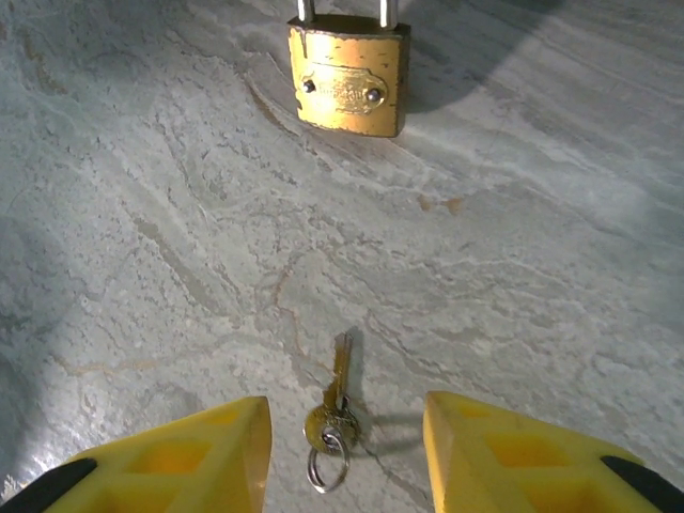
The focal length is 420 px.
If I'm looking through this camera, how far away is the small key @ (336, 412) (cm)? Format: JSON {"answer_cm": 11.8}
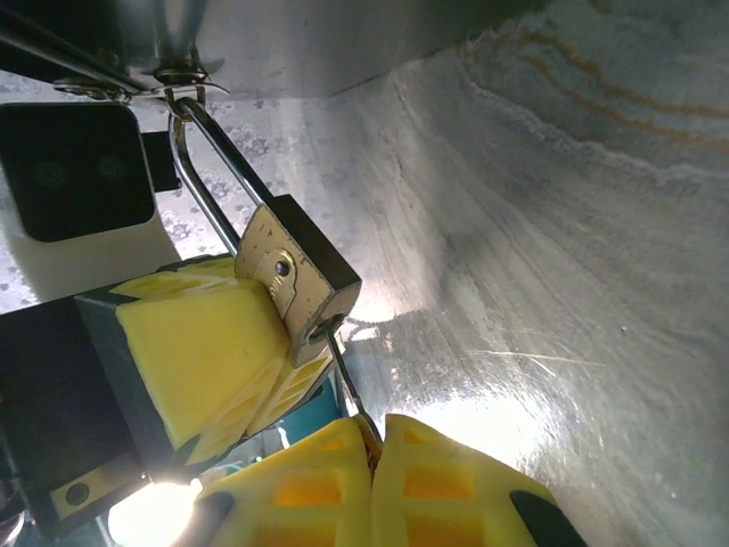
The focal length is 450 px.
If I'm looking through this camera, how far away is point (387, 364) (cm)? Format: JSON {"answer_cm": 17.9}
